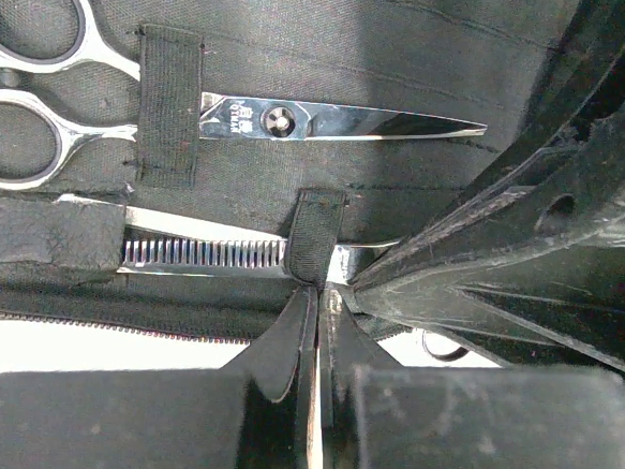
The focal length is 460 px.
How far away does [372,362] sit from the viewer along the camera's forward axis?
0.284 ft

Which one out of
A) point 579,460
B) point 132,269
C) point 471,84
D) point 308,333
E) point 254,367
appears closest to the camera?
point 579,460

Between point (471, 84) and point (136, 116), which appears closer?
point (136, 116)

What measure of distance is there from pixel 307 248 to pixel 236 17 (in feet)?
0.225

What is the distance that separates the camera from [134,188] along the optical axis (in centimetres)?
12.9

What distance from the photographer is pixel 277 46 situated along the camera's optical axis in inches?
5.15

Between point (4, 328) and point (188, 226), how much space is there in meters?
0.059

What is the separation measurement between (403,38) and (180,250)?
0.303ft

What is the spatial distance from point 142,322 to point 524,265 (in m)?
0.105

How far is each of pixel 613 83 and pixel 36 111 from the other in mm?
131

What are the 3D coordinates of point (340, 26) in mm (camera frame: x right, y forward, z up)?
(8, 135, 60)

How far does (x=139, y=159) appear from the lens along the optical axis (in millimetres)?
127

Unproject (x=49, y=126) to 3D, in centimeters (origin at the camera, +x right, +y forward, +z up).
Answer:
(-6.7, 12.0, 2.8)

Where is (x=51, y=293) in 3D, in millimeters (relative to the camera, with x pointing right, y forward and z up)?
(-73, 130, -17)

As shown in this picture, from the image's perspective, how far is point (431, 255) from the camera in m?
0.120

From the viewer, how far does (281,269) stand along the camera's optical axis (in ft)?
0.474

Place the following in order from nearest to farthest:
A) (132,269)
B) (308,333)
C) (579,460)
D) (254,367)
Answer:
(579,460) → (254,367) → (308,333) → (132,269)

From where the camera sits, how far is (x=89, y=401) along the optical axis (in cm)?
3.3

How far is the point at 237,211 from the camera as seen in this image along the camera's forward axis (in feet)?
0.456

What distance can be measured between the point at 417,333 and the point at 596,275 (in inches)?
3.06

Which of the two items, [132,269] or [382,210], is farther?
[382,210]

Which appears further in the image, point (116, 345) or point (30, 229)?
point (116, 345)

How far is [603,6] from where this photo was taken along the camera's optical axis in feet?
0.509
